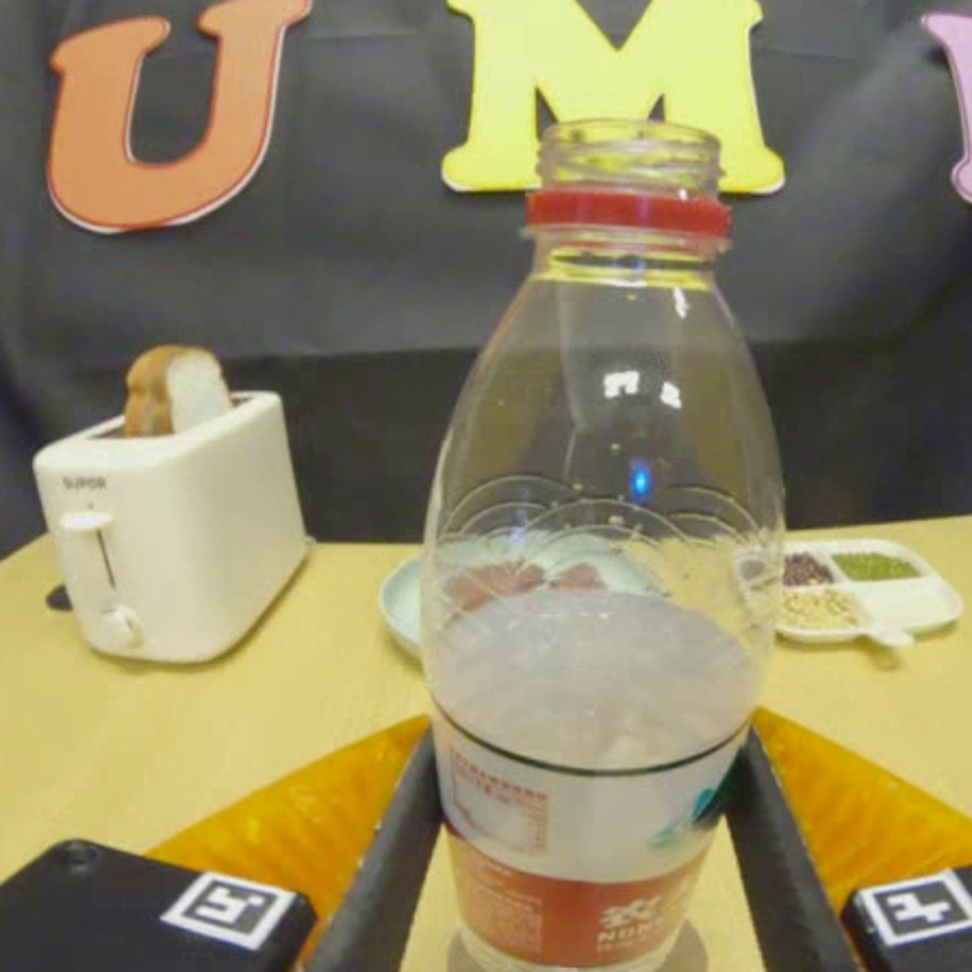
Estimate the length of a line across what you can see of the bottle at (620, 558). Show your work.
Real size ≈ 5.4 cm
Edges: (426, 546), (779, 568)
Size in pixels = √((779 - 426)² + (568 - 546)²) = 354 px
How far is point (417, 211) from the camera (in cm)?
61.5
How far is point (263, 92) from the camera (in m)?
0.577
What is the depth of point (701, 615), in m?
0.100
